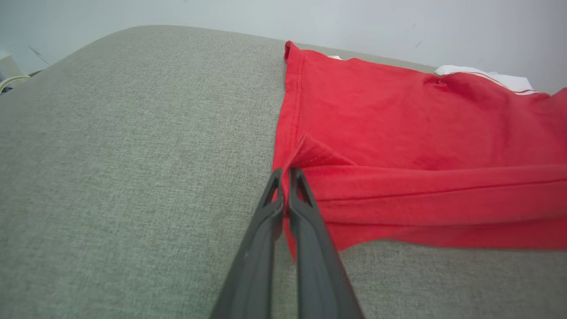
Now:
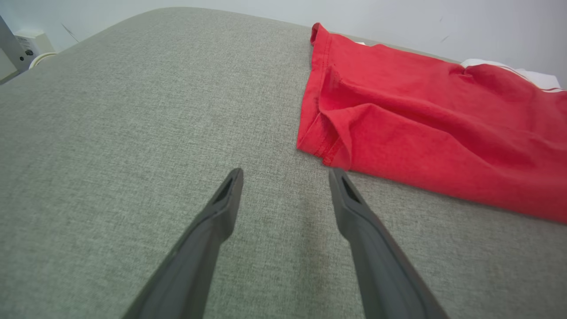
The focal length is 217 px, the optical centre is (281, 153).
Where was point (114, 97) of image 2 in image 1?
[75, 137]
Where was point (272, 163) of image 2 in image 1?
[246, 201]
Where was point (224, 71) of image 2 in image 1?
[194, 99]
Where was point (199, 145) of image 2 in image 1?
[167, 188]
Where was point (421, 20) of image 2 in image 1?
[393, 27]
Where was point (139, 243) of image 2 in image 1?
[105, 307]
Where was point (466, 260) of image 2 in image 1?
[449, 287]
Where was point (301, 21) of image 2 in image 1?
[276, 35]
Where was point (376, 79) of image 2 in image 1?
[351, 97]
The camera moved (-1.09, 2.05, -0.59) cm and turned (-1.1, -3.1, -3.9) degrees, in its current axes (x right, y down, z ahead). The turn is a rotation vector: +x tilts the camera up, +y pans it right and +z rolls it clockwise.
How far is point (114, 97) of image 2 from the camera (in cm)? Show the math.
Match in image 1: (75, 137)
Lens distortion: too large to triangulate
Depth by eye: about 17.4 cm
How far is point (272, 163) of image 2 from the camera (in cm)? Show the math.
Match in image 1: (246, 201)
Lens distortion: small
Without the rotation = (246, 201) rotated by (1.1, 3.1, 3.9) degrees = (255, 194)
Shift in y = 194 - 163 = 31 px
Pixels from centre = 194 - 153 = 41 px
Depth = (focal length * move down - pixels from centre * move ahead) / shift = (217 * 2.05 - 41 * (-0.59)) / 31 = (444.85 - (-24.19)) / 31 = 469.04 / 31 = 15.1 cm
